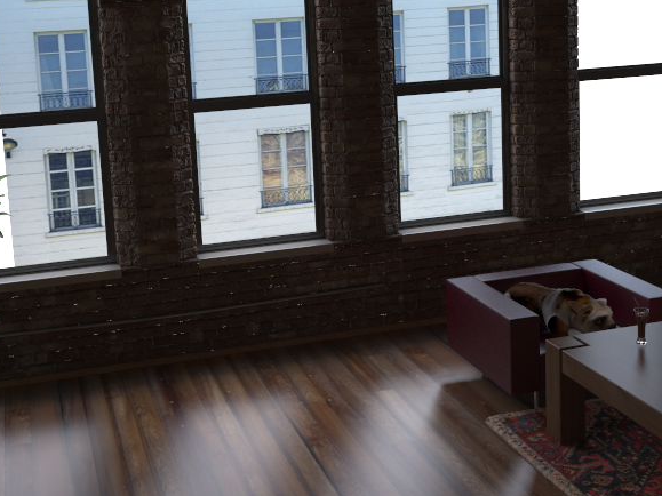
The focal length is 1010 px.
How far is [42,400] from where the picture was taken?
6393mm

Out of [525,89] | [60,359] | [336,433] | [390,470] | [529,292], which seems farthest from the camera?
[525,89]

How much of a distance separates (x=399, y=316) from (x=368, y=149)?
4.09 ft

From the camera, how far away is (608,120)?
305 inches

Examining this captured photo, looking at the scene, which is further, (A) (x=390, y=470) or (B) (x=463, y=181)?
(B) (x=463, y=181)

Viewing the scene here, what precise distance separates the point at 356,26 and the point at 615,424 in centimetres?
300

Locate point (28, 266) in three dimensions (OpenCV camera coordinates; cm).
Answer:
(-199, 12, 665)

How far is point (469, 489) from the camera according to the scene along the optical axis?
16.9 ft

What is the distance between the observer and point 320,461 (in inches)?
216

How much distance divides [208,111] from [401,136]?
143cm

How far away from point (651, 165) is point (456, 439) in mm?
3366

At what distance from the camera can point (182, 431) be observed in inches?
232

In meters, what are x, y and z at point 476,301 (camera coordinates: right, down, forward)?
(0.86, 0.31, 6.10)

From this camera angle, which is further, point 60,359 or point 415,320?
point 415,320

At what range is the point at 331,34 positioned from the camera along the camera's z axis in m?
6.78

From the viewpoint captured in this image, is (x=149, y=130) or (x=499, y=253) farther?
(x=499, y=253)

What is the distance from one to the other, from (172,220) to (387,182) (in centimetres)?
154

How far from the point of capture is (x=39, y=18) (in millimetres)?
6327

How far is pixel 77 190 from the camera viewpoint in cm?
664

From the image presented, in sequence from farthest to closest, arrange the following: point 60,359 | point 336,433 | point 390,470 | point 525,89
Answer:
point 525,89, point 60,359, point 336,433, point 390,470

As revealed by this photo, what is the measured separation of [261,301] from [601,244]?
2670mm

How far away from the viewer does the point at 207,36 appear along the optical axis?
6683mm

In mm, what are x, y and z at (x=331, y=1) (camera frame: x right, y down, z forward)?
(2, -1662, 6720)
